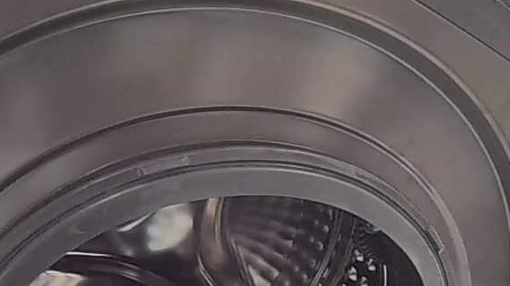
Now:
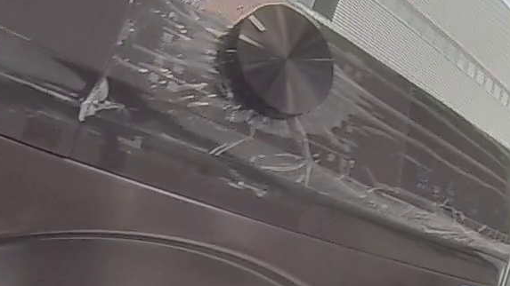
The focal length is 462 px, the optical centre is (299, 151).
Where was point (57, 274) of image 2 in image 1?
[236, 47]
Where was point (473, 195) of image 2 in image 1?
out of view
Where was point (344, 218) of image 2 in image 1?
out of view
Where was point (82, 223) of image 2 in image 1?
out of view
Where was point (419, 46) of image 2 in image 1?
out of view
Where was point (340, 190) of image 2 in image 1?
out of view
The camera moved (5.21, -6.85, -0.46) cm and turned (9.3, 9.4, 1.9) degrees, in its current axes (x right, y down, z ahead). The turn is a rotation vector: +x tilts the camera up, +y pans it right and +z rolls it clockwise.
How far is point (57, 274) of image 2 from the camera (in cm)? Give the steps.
In image 1: (236, 47)
Lens distortion: too large to triangulate
Depth by eye ≈ 19.3 cm
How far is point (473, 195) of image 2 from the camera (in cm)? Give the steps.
In image 1: out of view, so can't triangulate
Depth by eye ≈ 34.2 cm
